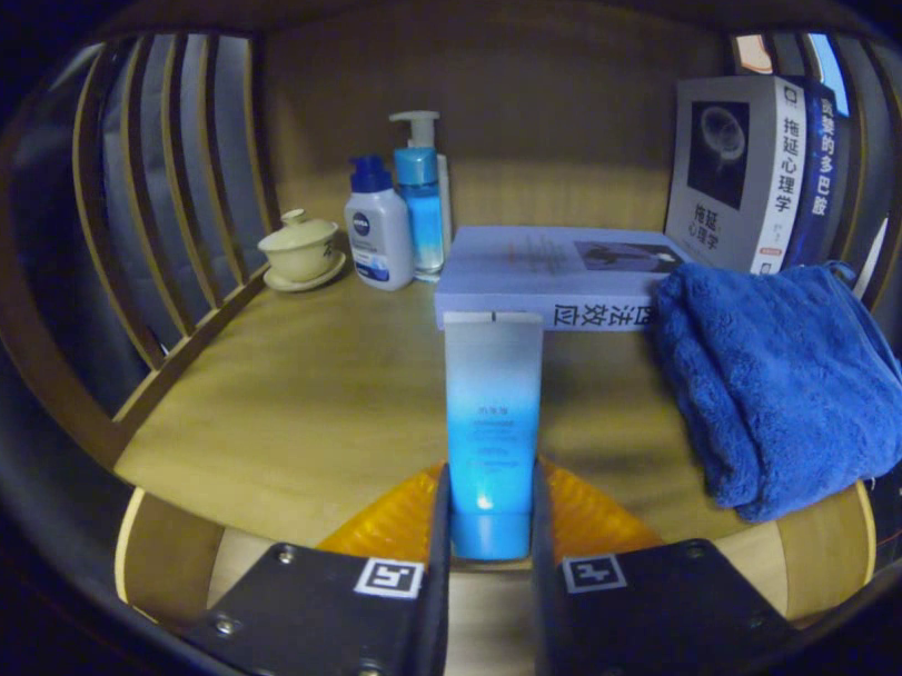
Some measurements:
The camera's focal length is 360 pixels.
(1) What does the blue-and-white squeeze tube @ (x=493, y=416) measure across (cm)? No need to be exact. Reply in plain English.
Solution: The width across the blue-and-white squeeze tube @ (x=493, y=416) works out to 3 cm.
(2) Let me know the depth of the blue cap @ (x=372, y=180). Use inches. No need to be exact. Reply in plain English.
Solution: The distance from the camera to the blue cap @ (x=372, y=180) is 11 in.
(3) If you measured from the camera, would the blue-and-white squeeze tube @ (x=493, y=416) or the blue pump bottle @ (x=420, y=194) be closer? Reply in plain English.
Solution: Of the blue pump bottle @ (x=420, y=194) and the blue-and-white squeeze tube @ (x=493, y=416), the one nearer the lens is the blue-and-white squeeze tube.
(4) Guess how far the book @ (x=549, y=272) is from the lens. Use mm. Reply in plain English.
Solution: The depth of the book @ (x=549, y=272) is 283 mm.
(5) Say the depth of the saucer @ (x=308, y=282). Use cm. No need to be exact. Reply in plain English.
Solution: Relative to the camera, the saucer @ (x=308, y=282) sits at a depth of 32 cm.
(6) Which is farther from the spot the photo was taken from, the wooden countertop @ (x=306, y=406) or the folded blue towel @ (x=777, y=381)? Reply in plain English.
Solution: Checking the wooden countertop @ (x=306, y=406) against the folded blue towel @ (x=777, y=381), the farther from the camera turns out to be the wooden countertop.
